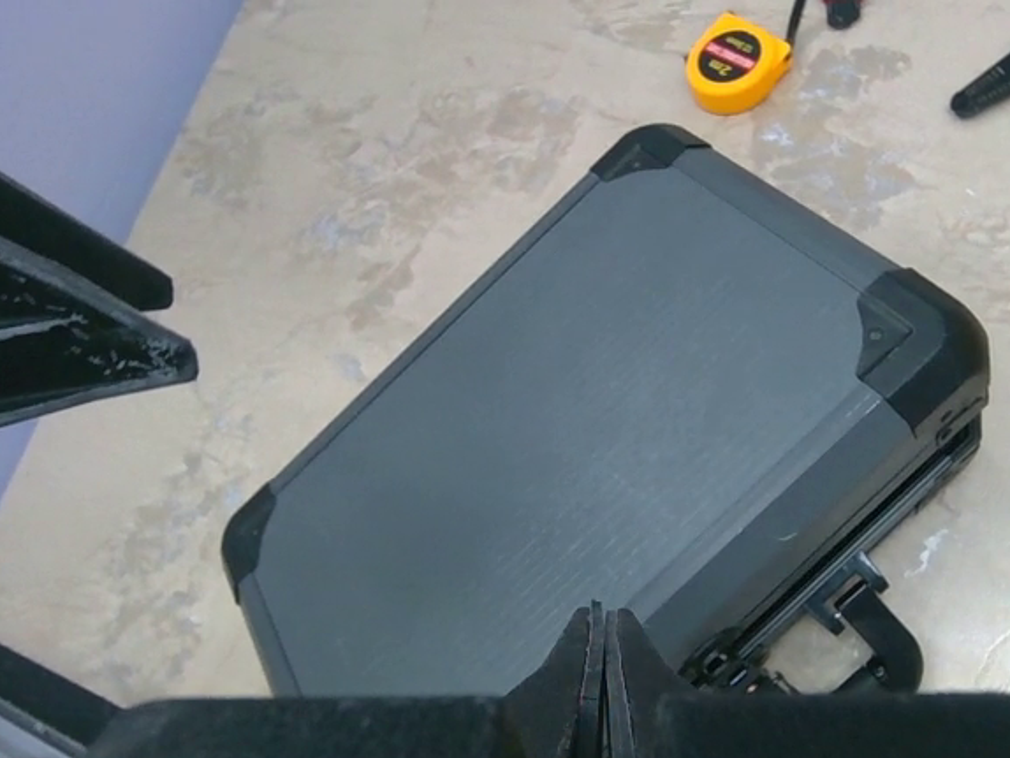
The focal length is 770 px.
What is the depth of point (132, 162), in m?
0.662
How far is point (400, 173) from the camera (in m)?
0.569
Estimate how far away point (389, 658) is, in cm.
31.6
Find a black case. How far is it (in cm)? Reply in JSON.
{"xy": [678, 412], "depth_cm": 30.6}
